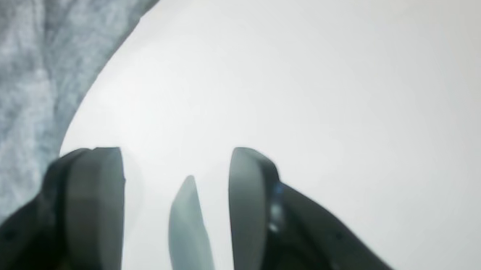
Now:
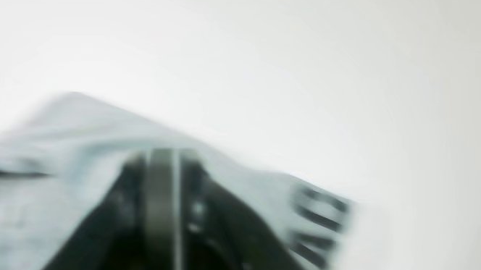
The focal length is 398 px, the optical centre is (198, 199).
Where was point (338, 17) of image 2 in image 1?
out of view
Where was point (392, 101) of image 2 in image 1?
out of view
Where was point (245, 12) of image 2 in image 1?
out of view
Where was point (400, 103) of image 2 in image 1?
out of view
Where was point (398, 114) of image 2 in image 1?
out of view
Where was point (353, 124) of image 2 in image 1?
out of view
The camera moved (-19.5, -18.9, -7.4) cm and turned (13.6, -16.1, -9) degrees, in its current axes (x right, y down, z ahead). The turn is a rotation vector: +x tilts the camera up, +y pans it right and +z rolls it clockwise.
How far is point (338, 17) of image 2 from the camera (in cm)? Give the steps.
Same point in image 1: out of view, so can't triangulate
Depth by eye: about 26.2 cm
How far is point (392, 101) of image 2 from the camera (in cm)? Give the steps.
Same point in image 1: out of view, so can't triangulate
Depth by eye: about 25.4 cm
